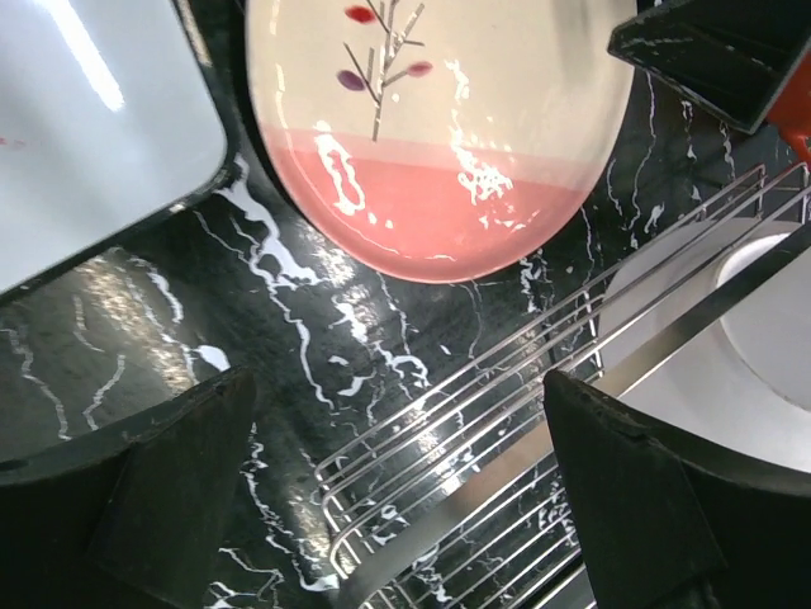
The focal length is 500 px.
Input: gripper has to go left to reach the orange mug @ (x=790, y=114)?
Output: No
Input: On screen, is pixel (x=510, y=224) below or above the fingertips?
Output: Above
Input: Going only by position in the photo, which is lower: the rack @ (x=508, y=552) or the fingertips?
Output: The rack @ (x=508, y=552)
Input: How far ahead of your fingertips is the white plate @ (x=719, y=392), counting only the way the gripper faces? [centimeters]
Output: 4.3 centimeters
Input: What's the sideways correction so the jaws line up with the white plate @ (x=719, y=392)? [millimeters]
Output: 154 millimeters to the right
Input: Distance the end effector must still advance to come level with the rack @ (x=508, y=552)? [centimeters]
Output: 3.4 centimeters
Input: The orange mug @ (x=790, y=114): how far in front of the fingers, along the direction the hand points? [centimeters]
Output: 24.2 centimeters
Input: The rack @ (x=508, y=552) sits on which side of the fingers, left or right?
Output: Right
